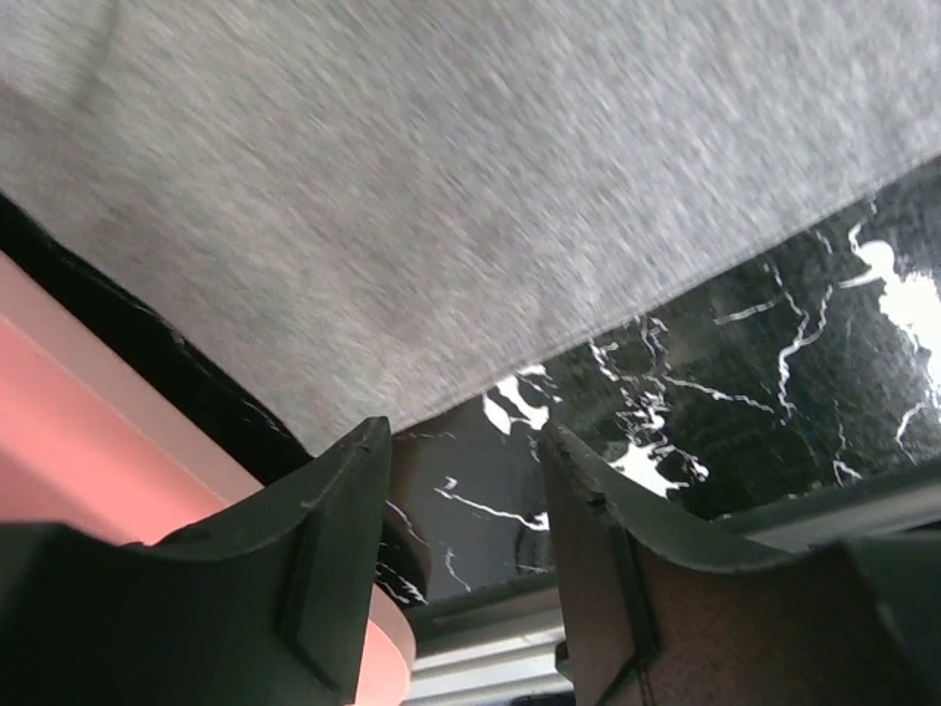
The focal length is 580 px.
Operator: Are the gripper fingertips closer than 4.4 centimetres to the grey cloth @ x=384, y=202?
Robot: No.
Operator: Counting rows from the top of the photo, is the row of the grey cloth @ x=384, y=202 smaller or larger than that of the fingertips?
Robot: Smaller.
